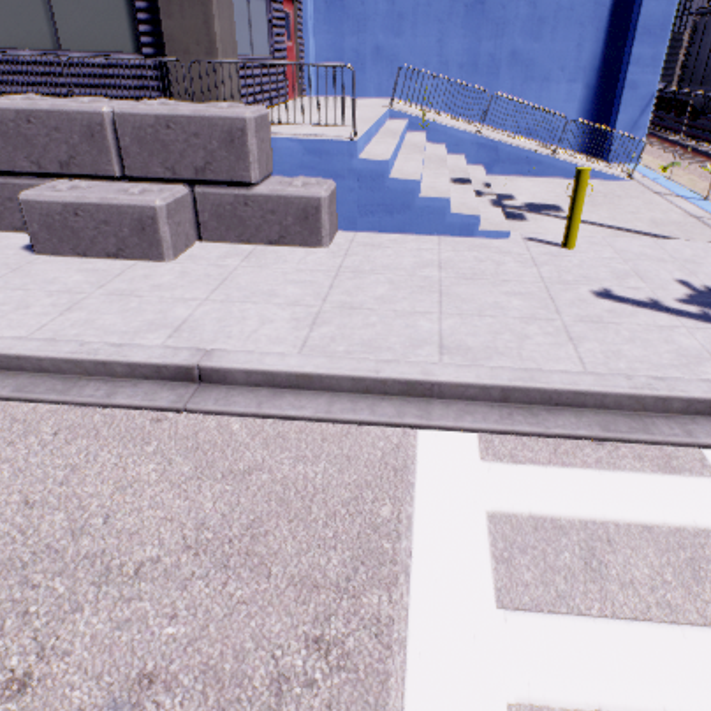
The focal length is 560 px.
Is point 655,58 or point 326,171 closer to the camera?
point 326,171

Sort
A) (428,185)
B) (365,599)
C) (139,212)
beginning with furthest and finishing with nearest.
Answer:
(428,185) → (139,212) → (365,599)

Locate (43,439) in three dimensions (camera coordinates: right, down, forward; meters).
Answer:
(-2.55, 0.70, 4.74)

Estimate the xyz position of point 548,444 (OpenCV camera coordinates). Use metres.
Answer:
(1.64, 0.76, 4.64)

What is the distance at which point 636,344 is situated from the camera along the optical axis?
18.9 feet

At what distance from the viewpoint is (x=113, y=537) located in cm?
375

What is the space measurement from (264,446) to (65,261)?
198 inches

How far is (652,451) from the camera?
14.9 feet

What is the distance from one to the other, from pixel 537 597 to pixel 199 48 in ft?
33.2

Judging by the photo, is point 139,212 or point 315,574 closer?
point 315,574

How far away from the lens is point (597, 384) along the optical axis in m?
4.96

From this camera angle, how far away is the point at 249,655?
2966 mm

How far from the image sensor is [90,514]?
12.9 ft

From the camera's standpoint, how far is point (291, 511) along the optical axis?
395 cm

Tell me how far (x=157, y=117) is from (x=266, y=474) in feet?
19.7

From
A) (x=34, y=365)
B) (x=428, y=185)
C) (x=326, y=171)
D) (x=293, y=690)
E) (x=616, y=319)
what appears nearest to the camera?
(x=293, y=690)

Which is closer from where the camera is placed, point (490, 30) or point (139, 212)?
point (139, 212)

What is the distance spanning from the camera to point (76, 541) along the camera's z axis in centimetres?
372

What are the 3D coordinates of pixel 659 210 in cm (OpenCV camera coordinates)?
(641, -303, 1170)

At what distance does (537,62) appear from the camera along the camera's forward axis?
1672 centimetres

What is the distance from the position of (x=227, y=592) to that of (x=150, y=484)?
4.07 ft

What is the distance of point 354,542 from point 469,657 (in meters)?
1.05

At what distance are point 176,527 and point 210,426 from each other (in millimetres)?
1197
